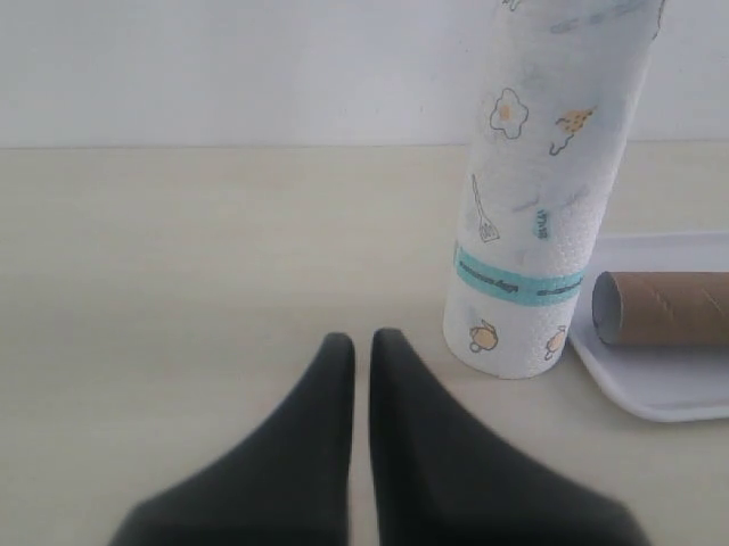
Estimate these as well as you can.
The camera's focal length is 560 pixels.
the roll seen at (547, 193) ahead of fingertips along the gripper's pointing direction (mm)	186
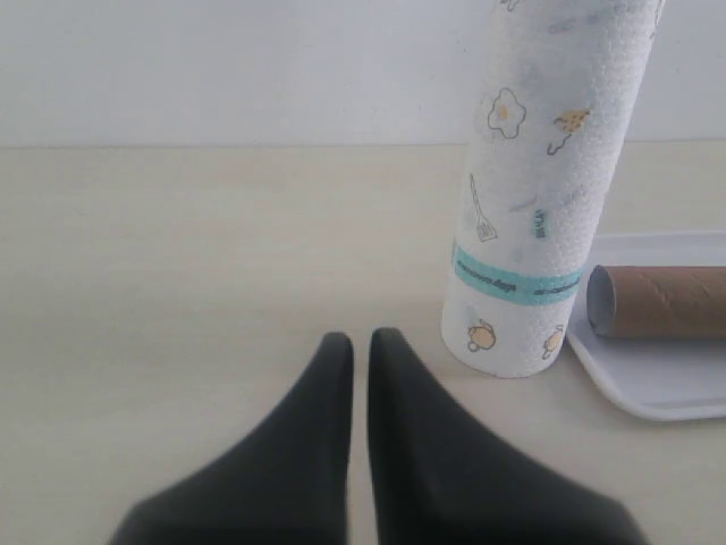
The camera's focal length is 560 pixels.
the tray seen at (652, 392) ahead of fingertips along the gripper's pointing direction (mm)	197
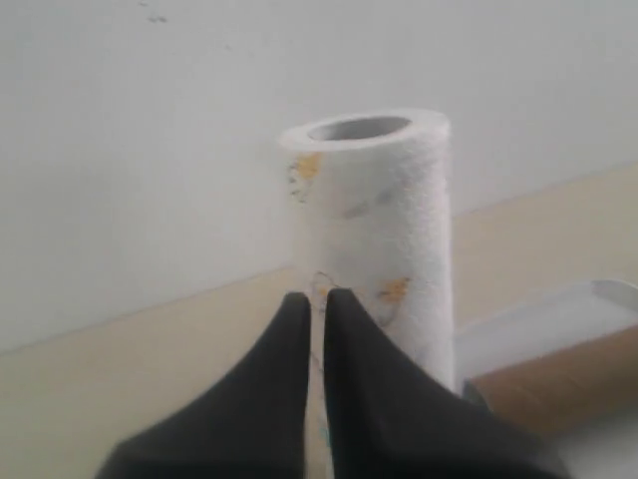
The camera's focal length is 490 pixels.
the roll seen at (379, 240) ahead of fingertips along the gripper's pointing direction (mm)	96
